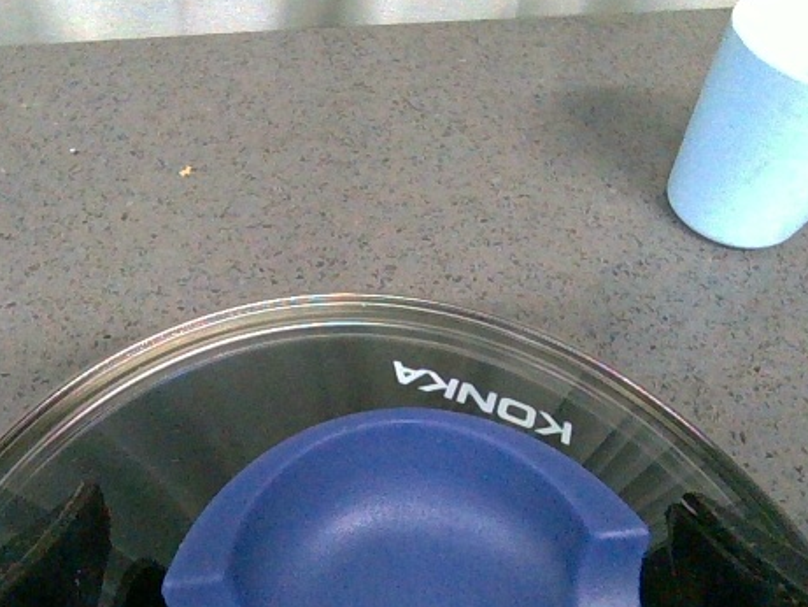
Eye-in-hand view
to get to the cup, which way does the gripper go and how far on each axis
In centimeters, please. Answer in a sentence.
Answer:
The gripper-frame move from the fingertips to the cup is 15.8 cm right, 2.4 cm up and 18.1 cm forward.
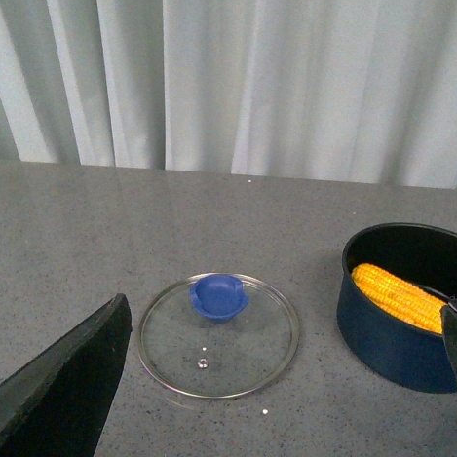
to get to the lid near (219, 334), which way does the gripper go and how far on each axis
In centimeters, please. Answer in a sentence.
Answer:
The gripper-frame move from the fingertips to the lid near (219, 334) is 3.7 cm left, 22.9 cm down and 21.9 cm forward.
